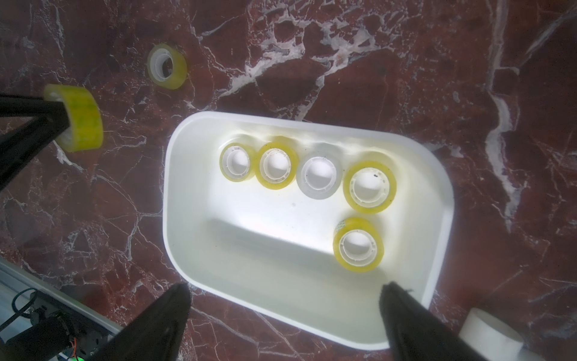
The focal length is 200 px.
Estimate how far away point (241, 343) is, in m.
0.283
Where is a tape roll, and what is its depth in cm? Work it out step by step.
Location: (161, 53)
Edge pixels: (156, 84), (176, 50)
Span in the image = √((176 − 156)² + (84 − 50)²) = 39 px
Physical span ≈ 4.6 cm
Distance = focal length × physical span ÷ span in the image = 200 × 4.6 ÷ 39 = 23.6 cm
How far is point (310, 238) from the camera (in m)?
0.234
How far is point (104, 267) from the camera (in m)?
0.347
